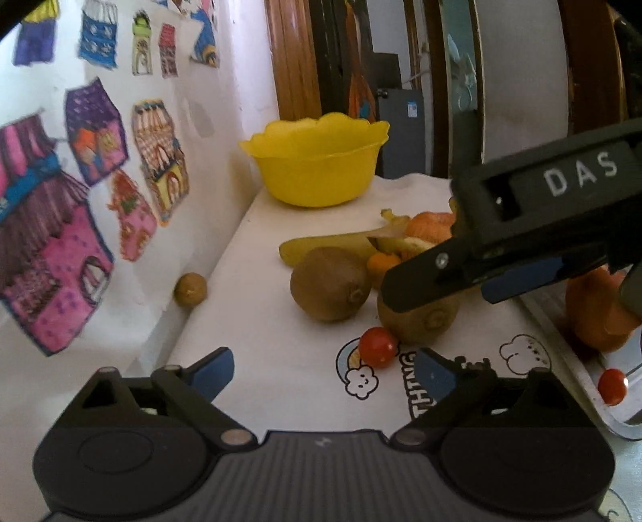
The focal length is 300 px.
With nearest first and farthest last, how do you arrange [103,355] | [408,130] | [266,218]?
[103,355]
[266,218]
[408,130]

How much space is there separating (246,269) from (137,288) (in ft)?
0.445

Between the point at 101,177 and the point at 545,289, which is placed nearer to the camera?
the point at 101,177

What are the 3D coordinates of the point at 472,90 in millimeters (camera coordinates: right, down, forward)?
(1163, -1473, 1775)

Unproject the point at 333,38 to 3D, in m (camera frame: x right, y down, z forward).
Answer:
(0.025, -0.660, 0.622)

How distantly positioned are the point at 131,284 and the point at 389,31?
254.4cm

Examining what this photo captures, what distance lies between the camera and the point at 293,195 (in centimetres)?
39.7

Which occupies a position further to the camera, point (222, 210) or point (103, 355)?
point (222, 210)

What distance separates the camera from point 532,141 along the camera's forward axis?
0.946 m

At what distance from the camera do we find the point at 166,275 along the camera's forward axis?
207 millimetres

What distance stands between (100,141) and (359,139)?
408 millimetres

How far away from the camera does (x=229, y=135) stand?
1.303 feet

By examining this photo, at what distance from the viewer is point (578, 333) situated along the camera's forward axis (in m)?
0.156

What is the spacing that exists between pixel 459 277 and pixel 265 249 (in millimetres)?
253

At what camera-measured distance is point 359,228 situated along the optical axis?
35.4 centimetres

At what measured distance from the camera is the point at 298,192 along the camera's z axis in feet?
1.273

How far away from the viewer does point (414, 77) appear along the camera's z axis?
1.890 m

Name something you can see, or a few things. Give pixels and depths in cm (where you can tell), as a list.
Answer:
- cherry tomato [612,385]
- small brown fruit [190,289]: 23.4 cm
- kiwis [329,283]: 20.0 cm
